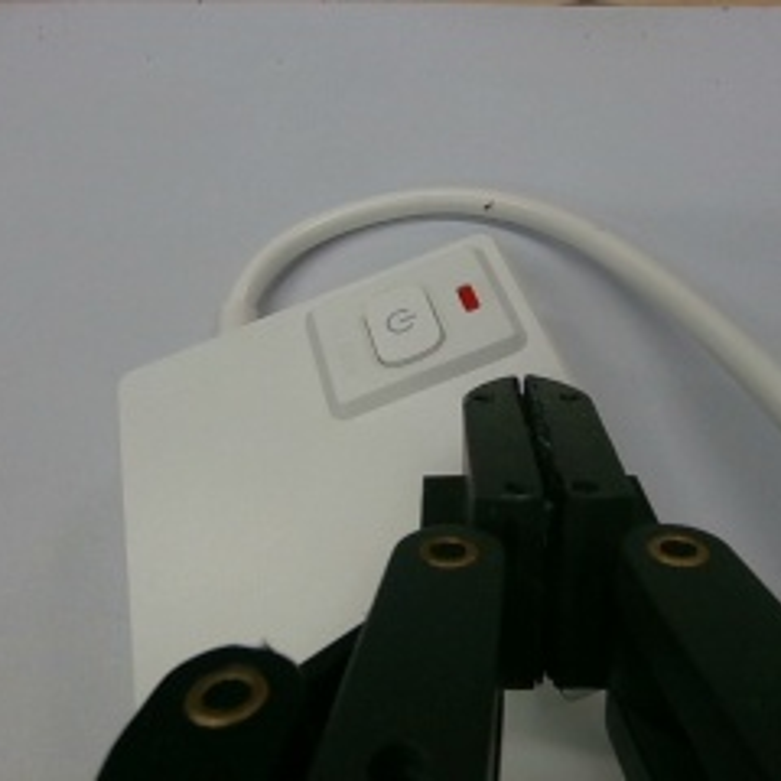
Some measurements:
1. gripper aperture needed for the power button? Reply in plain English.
Close to 12 millimetres.
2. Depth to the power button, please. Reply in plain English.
Approximately 136 millimetres.
